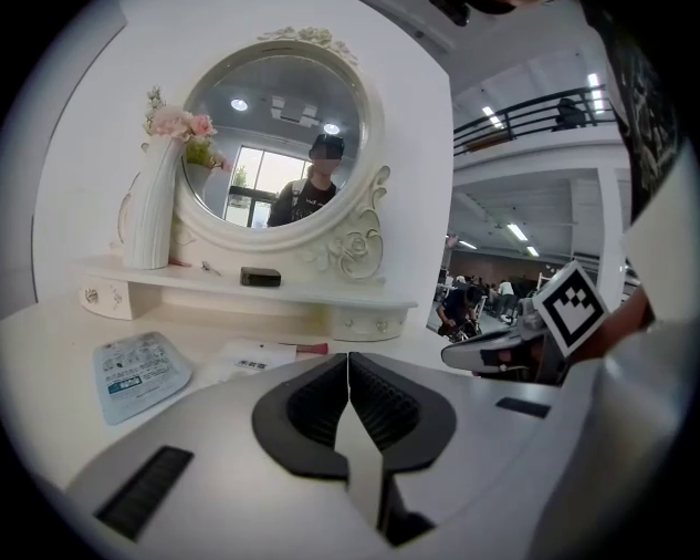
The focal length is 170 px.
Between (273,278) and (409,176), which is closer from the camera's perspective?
(273,278)

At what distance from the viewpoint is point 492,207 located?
278.3 cm

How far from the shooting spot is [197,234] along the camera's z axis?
258 mm

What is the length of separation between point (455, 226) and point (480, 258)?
59.15 inches

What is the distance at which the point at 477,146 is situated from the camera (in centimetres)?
202.7

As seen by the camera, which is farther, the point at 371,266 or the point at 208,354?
the point at 371,266

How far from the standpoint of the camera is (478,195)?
2.487 meters

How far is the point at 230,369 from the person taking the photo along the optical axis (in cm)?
17.3

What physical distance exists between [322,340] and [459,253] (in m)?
5.617

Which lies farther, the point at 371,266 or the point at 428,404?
the point at 371,266

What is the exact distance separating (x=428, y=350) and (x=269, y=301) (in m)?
0.367

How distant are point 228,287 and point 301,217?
207 millimetres

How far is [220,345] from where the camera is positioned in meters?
0.207

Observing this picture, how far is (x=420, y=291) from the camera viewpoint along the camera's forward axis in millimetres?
562

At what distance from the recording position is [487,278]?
4178mm

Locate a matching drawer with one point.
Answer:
(100,294)

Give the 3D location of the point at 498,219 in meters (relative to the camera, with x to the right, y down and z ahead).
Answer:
(3.611, -1.452, 3.147)

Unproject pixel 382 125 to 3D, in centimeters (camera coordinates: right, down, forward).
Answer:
(8.7, -41.3, 34.6)
